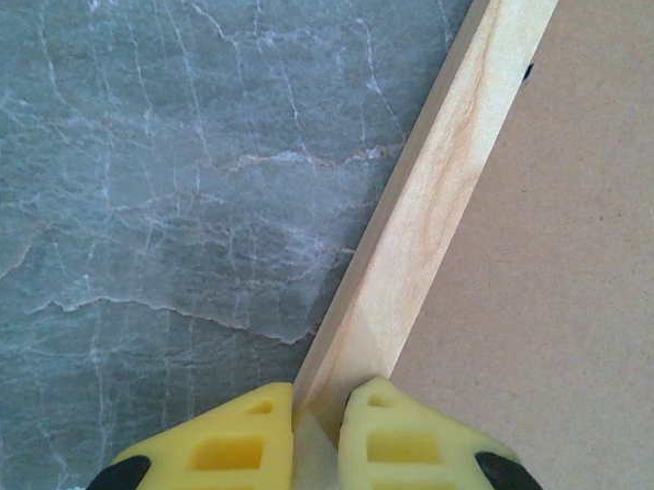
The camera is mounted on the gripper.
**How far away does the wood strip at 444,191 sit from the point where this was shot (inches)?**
3.8

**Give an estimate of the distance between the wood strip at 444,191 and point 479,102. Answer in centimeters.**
2.1

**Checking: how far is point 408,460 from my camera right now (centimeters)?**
7.0

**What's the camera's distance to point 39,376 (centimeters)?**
9.1

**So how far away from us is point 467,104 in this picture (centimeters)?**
9.5

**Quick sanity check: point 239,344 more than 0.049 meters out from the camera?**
yep

